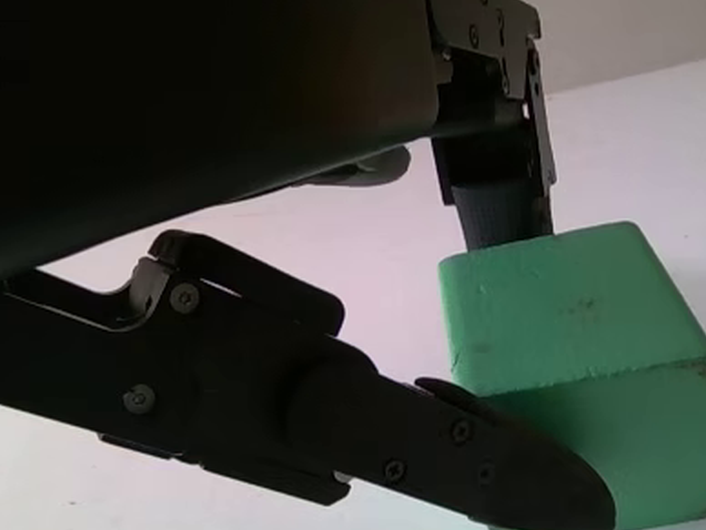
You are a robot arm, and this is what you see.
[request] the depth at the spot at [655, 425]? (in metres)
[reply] approx. 0.121 m
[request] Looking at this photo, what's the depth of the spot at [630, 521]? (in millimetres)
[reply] approx. 132 mm
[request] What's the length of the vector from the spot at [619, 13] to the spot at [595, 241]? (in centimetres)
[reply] approx. 36.2 cm
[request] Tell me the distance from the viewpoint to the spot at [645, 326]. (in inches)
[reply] approx. 4.8 in
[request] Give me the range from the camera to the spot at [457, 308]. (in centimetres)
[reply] approx. 13.7 cm
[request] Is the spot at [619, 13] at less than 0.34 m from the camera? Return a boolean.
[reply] false
